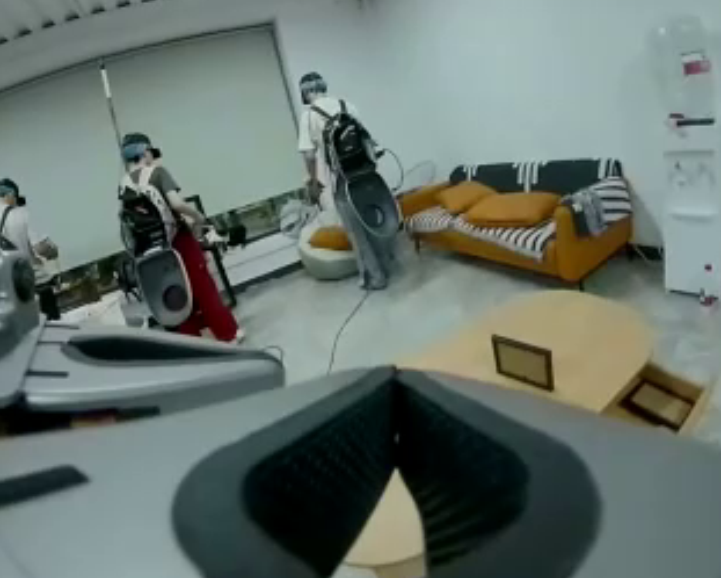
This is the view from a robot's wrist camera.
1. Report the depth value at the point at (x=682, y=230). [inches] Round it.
about 47 in
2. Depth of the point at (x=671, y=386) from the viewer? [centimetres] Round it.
about 65 cm
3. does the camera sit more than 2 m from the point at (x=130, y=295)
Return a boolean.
true
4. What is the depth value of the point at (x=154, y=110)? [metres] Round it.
about 2.63 m
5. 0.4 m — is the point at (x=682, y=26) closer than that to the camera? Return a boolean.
false
